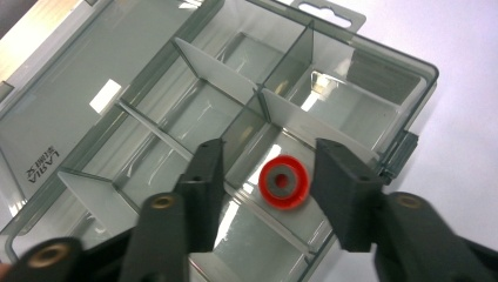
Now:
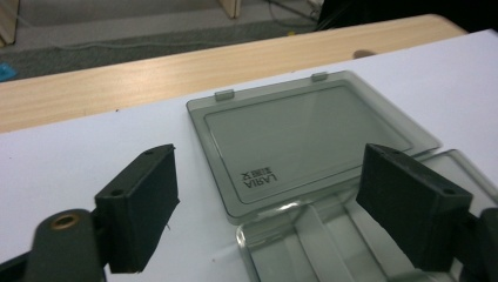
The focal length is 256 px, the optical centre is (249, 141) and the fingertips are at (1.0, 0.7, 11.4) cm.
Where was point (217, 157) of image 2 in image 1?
[8, 167]
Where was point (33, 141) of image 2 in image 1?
out of view
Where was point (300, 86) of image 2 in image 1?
[79, 20]
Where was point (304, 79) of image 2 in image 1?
[79, 6]
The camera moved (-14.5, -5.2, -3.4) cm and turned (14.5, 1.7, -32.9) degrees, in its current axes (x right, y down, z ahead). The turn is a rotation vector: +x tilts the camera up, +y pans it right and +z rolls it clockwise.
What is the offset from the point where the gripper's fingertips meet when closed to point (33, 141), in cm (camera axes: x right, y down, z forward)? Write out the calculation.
Same point in image 1: out of view, so can't triangulate
Depth by eye ≈ 22.6 cm
Right of the camera ≈ -19.3 cm
Down from the camera ≈ 0.0 cm
Offset = (right, down, depth) - fingertips = (-19.3, 0.0, 22.6) - (1.0, 0.7, 11.4) = (-20.3, -0.7, 11.2) cm
Between the fingers? no
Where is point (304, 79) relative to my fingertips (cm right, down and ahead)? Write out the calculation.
Same point in image 1: (79, 6)
Lens distortion: small
Without the rotation = (79, 6) rotated by (-14.5, -1.7, 32.9) degrees = (164, 14)
Parallax in x = 164 - 304 = -140 px
Pixels from centre = 164 - 249 = -85 px
Depth = (focal length * move right - pixels from centre * move ahead) / parallax = (256 * (-14.5) - (-85) * (-3.4)) / (-140) = (-3712 - 289) / (-140) = -4001 / (-140) = 28.6 cm
Right of the camera = (x - centre x) * depth / focal length = (304 - 249) * 28.6 / 256 = 6.1 cm
Down from the camera = (y - centre y) * depth / focal length = (79 - 141) * 28.6 / 256 = -6.9 cm
Offset = (right, down, depth) - fingertips = (6.1, -6.9, 28.6) - (1.0, 0.7, 11.4) = (5.1, -7.6, 17.2) cm
Between the fingers? no
